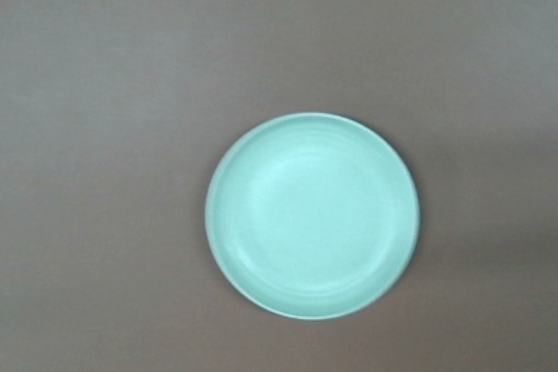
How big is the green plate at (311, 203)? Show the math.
True size ≈ 20.1 cm
Edges: (206, 216), (418, 216)
Size in pixels = 418 − 206 = 212 px
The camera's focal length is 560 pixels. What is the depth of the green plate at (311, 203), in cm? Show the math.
Depth = focal length × true size ÷ size in pixels = 560 × 20.1 ÷ 212 = 53.1 cm
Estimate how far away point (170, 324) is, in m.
0.59
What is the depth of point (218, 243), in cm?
53.9
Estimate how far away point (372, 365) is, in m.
0.60
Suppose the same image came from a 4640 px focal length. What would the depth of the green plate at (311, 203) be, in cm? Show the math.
Depth = focal length × true size ÷ size in pixels = 4640 × 20.1 ÷ 212 = 439.9 cm
